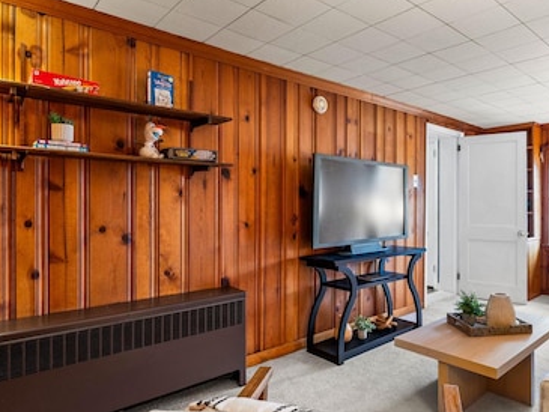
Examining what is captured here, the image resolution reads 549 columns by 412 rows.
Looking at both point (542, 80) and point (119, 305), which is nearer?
point (119, 305)

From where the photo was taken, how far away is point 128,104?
7.97 feet

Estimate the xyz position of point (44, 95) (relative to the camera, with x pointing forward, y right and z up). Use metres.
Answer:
(2.28, -1.18, 0.58)

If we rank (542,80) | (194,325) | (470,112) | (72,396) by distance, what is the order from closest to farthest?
1. (72,396)
2. (194,325)
3. (542,80)
4. (470,112)

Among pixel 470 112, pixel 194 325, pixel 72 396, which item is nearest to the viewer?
pixel 72 396

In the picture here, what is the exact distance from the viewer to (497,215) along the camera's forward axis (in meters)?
4.72

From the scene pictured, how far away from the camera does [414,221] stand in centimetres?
448

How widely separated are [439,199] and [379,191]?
227 centimetres

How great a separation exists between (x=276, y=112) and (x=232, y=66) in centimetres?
48

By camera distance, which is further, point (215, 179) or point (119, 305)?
point (215, 179)

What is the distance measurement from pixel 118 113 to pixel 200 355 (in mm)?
1597

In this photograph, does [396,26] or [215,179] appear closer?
[396,26]

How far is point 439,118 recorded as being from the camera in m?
4.74

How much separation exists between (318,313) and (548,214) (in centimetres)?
375

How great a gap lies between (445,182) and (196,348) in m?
4.15

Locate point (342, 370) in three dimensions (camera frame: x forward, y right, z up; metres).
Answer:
(2.96, 0.52, -1.23)

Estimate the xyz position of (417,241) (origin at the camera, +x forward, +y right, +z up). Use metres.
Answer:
(4.47, 1.68, -0.41)

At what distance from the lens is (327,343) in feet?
11.2

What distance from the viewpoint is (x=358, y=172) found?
11.4ft

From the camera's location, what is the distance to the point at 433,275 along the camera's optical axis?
550cm

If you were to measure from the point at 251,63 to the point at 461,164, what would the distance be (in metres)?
3.37

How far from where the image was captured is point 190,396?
2.67 meters

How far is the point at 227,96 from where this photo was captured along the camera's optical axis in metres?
3.05
